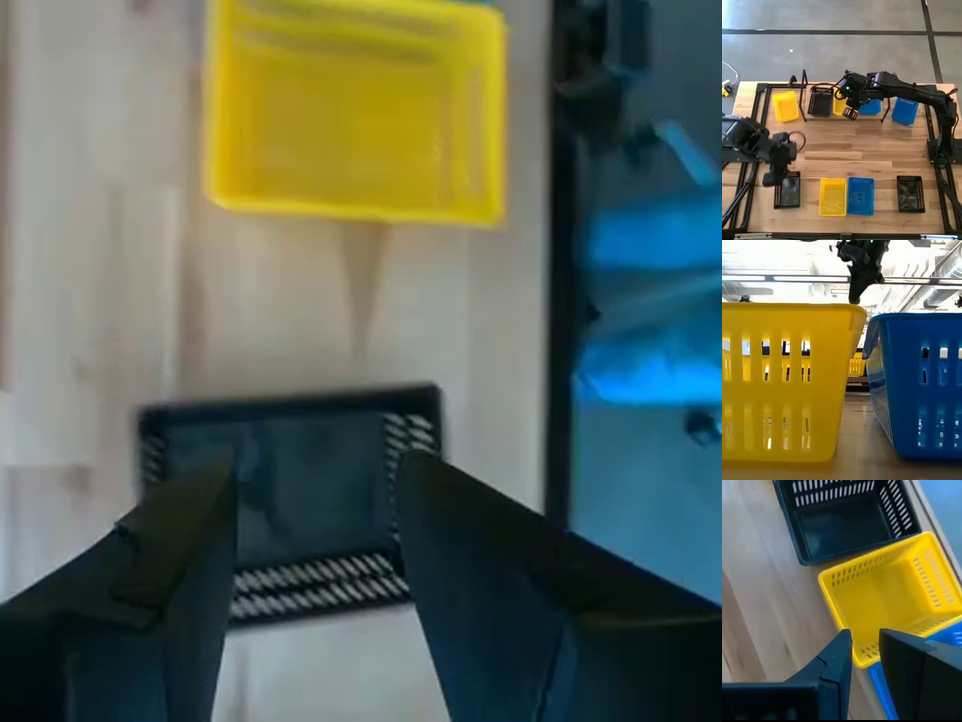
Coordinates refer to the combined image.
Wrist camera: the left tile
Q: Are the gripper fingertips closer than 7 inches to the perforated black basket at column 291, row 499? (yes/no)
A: no
